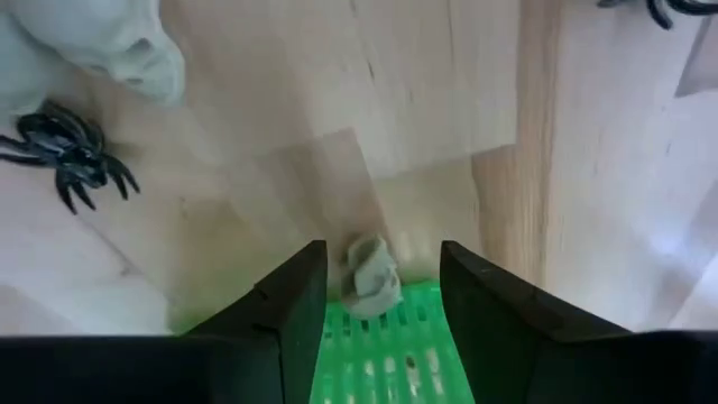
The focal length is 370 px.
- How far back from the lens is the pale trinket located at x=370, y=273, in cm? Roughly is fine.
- 13 centimetres
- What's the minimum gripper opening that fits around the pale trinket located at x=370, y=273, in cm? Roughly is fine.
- 2 centimetres
